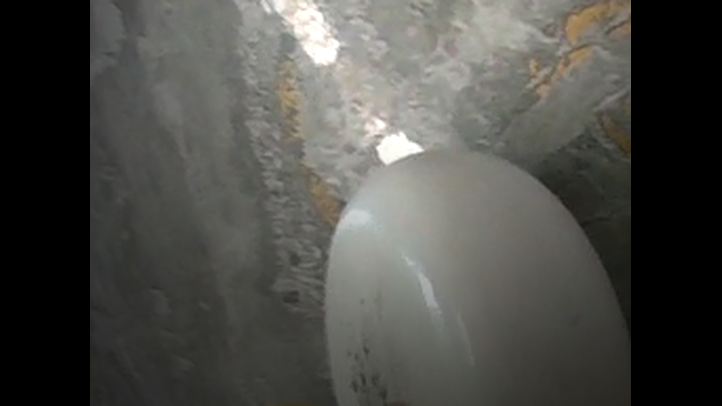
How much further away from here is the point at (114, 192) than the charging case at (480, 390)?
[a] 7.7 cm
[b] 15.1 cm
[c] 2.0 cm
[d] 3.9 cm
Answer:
a
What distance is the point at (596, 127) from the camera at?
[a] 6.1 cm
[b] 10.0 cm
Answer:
b
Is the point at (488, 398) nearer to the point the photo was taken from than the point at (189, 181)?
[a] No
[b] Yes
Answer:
b
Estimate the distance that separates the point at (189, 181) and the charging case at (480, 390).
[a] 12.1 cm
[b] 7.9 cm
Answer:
b
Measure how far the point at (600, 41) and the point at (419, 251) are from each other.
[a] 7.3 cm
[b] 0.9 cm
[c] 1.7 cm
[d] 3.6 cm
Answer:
d
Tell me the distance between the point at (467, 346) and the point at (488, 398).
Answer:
0.5 cm
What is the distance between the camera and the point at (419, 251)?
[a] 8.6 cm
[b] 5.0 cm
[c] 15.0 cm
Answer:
a
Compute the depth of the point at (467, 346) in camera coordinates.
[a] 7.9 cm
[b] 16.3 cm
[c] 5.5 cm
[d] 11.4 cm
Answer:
a
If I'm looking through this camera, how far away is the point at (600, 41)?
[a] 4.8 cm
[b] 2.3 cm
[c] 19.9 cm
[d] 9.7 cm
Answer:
d
